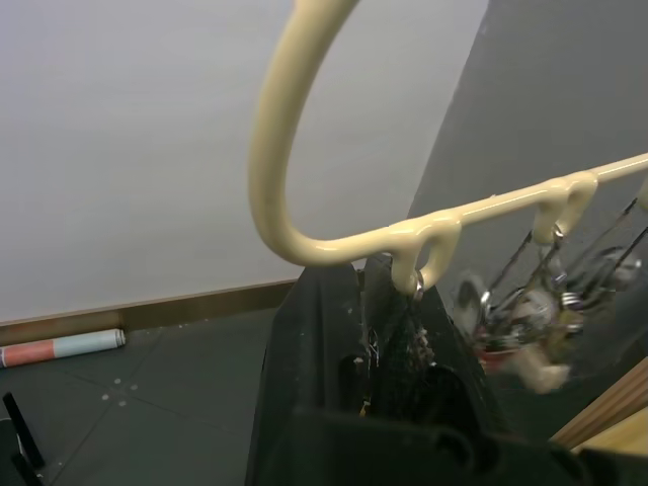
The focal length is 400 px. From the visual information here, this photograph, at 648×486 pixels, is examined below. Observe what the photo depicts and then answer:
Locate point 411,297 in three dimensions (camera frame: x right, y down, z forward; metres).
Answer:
(0.016, 0.010, 0.074)

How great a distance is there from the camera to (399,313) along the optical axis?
73 mm

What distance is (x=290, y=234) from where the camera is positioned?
67 millimetres

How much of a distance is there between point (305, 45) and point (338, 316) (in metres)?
0.044

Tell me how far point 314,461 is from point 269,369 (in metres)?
0.017

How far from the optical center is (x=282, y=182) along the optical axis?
67 millimetres

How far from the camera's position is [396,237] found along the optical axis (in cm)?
7.1

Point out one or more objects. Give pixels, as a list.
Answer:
- clips (527,314)

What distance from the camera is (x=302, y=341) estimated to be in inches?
2.51

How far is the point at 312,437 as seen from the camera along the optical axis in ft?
0.175

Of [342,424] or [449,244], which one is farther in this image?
[449,244]

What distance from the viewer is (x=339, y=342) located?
0.207 ft

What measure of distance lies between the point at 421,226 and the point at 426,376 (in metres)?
0.026

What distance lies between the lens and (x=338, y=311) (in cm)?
6.8

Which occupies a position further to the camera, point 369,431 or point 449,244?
point 449,244

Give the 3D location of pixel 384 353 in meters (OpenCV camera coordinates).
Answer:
(0.010, 0.020, 0.071)
